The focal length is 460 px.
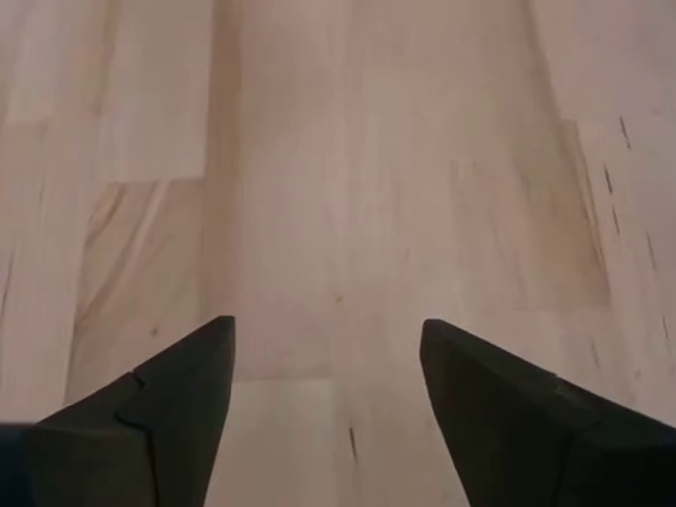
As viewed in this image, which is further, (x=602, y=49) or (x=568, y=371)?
(x=602, y=49)

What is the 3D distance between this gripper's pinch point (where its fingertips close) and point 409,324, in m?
0.052

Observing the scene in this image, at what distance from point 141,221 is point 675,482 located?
16.7 cm

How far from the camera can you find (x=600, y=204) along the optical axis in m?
0.170

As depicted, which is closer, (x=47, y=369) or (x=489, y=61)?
(x=47, y=369)

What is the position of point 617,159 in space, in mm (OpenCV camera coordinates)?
(101, -34, 176)

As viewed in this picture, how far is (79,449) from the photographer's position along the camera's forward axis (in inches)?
1.60

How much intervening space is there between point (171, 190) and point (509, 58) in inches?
5.74

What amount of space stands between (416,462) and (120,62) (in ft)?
0.655

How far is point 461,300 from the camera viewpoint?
159mm

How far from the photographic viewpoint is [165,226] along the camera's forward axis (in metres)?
0.169

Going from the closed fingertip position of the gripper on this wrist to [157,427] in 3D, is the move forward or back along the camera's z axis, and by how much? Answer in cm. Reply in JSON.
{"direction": "back", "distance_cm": 5.1}

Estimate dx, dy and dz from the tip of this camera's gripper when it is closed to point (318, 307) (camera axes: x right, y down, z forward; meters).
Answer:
(-0.007, -0.001, 0.049)

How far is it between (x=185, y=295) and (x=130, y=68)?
11.0cm

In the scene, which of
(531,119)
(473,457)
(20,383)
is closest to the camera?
(473,457)

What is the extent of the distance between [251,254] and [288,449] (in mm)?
67

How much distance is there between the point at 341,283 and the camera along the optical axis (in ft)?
0.528

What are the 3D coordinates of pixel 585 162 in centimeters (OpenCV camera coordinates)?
(9.0, -3.3, 17.6)

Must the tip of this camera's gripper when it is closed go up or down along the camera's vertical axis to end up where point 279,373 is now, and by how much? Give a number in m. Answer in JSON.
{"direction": "down", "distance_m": 0.021}

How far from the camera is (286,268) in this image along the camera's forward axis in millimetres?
163

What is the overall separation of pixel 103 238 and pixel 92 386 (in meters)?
0.055

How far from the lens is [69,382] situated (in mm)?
149

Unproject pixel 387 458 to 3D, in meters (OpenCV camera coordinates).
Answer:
(0.015, 0.063, 0.142)

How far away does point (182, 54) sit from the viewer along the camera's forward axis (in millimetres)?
197

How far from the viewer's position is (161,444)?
60mm

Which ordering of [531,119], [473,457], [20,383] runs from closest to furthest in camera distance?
[473,457] < [20,383] < [531,119]

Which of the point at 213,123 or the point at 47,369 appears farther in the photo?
the point at 213,123
